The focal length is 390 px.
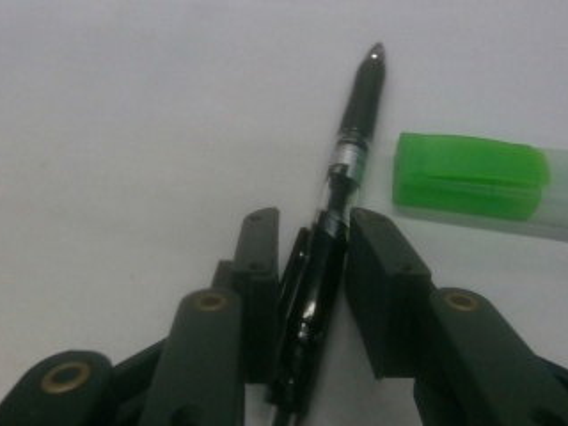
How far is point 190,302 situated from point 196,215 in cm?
6.0

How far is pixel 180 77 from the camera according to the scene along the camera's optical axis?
6.32 inches

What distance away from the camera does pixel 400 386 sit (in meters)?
0.098

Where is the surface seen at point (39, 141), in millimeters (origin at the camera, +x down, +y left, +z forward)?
(-27, 92, 143)

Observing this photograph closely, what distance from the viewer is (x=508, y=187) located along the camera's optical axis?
4.38 inches

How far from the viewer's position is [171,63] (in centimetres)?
16.6

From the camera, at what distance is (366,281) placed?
82mm

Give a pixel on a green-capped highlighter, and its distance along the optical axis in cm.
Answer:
(471, 174), 11.3 cm

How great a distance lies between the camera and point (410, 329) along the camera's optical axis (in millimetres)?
73

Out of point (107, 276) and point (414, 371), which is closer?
point (414, 371)

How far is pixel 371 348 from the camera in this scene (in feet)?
0.258

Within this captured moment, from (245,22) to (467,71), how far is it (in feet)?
0.330

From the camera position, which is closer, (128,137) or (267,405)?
(267,405)

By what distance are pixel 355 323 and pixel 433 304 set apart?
1.55 inches

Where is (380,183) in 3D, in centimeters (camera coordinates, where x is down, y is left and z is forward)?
(-1.0, -3.2, 13.0)

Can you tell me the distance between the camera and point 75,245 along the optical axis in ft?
0.394

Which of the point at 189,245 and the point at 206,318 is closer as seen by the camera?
the point at 206,318

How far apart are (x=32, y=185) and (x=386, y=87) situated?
0.137 metres
